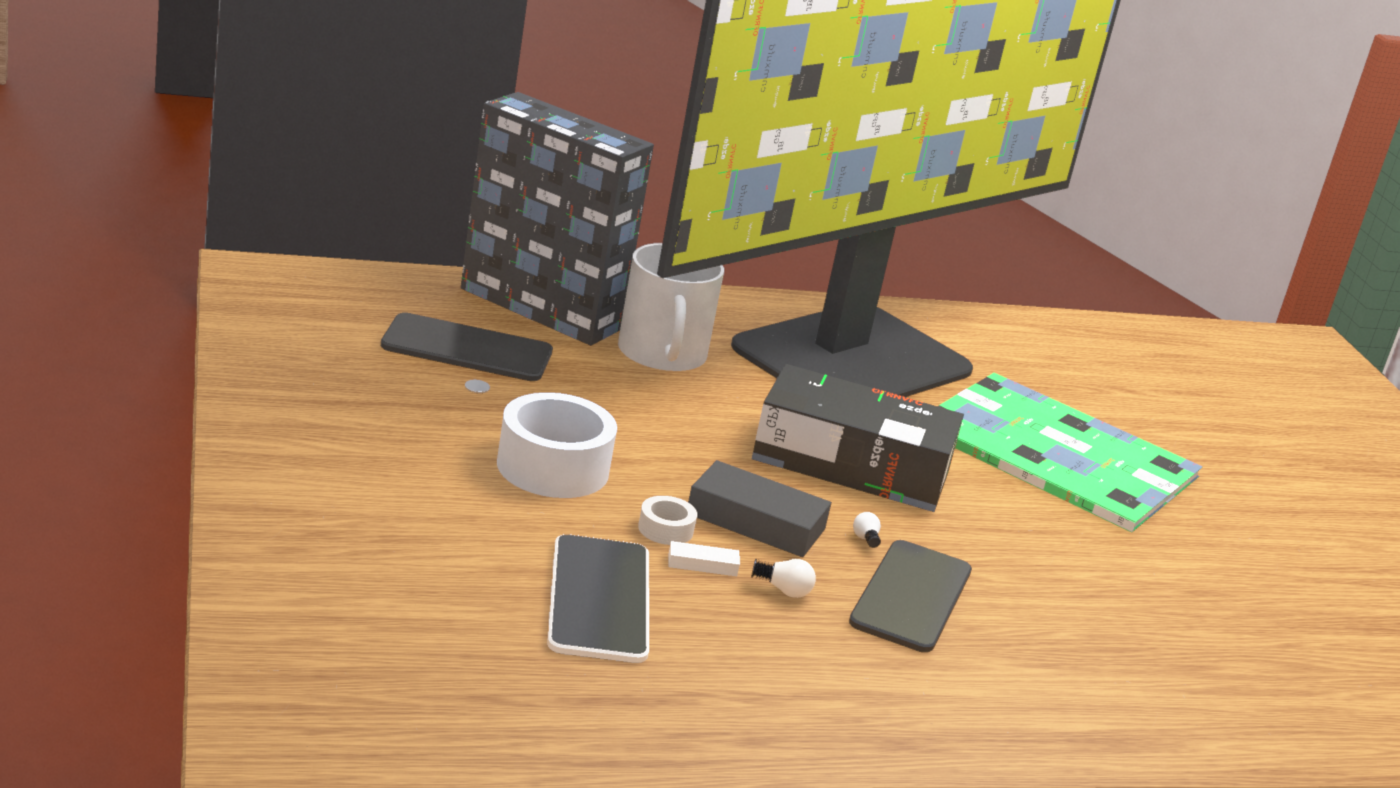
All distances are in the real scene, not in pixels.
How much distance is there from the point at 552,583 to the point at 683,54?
4.142 m

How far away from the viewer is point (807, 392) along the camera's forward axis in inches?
69.76

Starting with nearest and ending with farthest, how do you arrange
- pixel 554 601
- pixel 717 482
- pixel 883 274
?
pixel 554 601 < pixel 717 482 < pixel 883 274

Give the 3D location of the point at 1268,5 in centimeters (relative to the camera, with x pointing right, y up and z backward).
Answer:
(124.6, 85.1, -423.7)

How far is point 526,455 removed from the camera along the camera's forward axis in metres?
1.641

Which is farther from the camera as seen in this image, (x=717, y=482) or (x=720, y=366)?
(x=720, y=366)

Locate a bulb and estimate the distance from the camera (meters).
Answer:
(868, 528), 1.663 meters

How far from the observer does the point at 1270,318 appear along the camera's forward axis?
434.7cm

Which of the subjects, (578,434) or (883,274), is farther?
(883,274)

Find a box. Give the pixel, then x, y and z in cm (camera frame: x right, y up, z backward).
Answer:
(555,216), at (-14.1, 17.3, -188.9)

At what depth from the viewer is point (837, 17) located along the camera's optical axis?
5.661 feet

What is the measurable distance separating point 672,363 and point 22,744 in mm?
1138

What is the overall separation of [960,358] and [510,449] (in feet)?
1.886

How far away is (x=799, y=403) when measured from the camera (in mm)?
1750

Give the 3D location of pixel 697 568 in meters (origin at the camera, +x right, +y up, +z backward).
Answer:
(-0.002, -0.143, -1.588)

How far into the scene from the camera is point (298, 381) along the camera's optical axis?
1753mm

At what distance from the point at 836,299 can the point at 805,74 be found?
298 mm

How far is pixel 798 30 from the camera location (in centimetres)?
169.7

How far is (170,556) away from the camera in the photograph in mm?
2912
